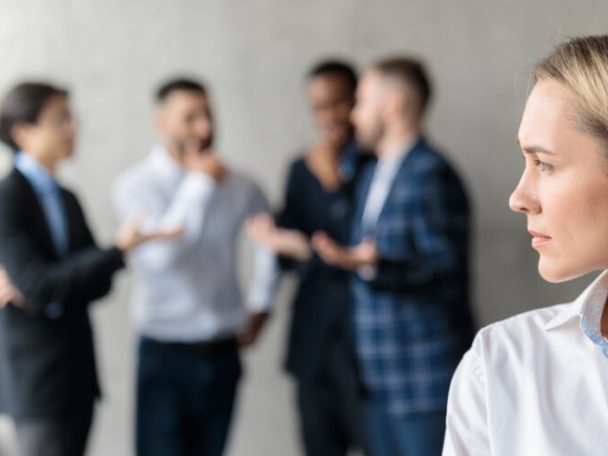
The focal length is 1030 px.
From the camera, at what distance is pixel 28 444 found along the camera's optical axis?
10.2ft

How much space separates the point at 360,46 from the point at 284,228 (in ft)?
2.90

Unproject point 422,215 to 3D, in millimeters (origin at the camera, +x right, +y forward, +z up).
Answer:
(391, 3390, 40)

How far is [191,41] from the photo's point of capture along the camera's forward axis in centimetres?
437

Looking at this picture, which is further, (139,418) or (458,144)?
(458,144)

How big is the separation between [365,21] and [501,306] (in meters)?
1.35

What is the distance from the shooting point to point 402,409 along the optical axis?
3.40 meters

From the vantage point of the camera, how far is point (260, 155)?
174 inches

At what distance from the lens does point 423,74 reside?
12.3 feet

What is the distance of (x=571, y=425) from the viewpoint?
1367 mm

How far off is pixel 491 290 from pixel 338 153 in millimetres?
960

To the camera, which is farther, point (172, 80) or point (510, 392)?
point (172, 80)

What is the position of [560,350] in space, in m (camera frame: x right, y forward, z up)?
(0.36, 1.44, -0.17)

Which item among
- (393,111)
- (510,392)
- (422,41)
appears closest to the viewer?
(510,392)

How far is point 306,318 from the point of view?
389 cm

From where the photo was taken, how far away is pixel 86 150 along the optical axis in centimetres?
442

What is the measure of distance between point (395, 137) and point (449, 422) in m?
2.22

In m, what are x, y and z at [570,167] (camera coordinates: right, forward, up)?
(0.36, 1.38, 0.08)

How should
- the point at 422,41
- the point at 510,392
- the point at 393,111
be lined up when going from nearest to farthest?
the point at 510,392 → the point at 393,111 → the point at 422,41

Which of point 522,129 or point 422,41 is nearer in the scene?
point 522,129

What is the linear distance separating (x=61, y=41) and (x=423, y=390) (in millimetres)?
2170

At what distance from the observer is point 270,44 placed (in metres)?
4.37

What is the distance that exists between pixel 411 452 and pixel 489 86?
1.71 metres
